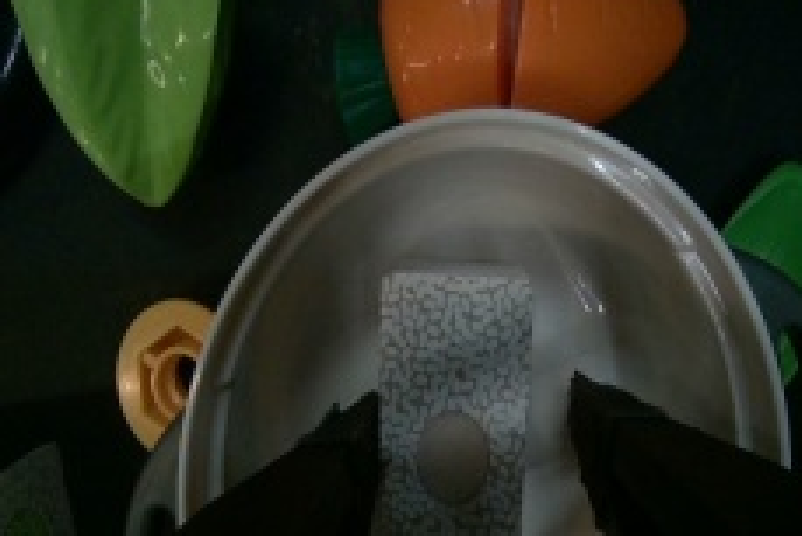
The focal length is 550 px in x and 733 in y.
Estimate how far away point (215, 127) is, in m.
0.14
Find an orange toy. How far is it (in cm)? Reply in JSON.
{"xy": [534, 15], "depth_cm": 10.5}
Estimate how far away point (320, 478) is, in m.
0.10
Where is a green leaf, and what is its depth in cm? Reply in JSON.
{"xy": [131, 47], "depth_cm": 11.1}
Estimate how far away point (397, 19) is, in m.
0.11
